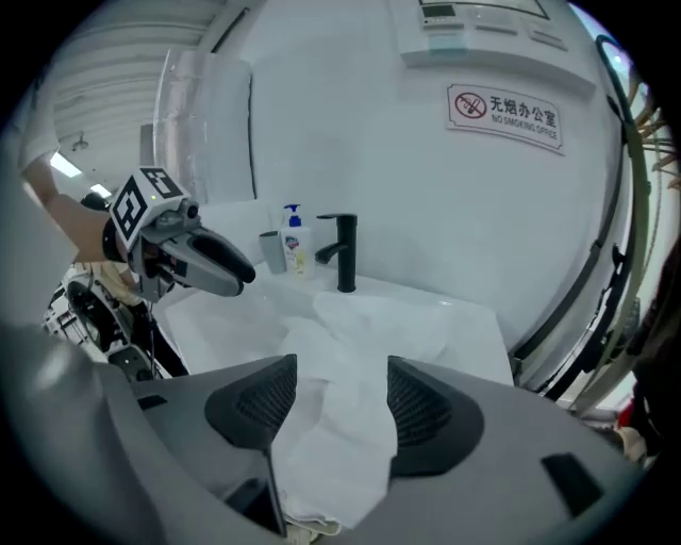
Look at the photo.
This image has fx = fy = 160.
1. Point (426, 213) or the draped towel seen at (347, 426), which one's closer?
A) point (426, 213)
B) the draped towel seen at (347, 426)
B) the draped towel seen at (347, 426)
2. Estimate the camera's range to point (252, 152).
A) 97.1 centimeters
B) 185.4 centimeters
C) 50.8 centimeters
C) 50.8 centimeters
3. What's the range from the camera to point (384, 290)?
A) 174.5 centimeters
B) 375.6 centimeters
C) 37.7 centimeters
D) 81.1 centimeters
C) 37.7 centimeters
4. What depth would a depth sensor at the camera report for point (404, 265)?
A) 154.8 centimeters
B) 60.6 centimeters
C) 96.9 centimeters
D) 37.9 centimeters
D) 37.9 centimeters
